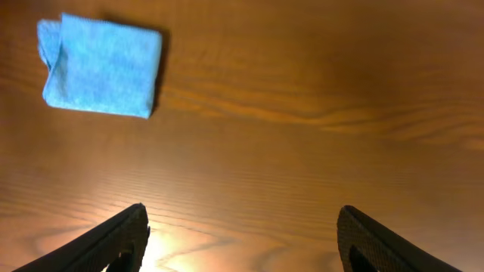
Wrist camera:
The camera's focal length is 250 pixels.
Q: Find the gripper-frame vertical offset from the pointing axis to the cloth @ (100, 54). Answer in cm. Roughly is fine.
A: up: 3 cm
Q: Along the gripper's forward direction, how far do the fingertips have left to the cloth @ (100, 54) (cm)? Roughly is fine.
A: approx. 28 cm
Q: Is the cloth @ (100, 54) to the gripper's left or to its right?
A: left
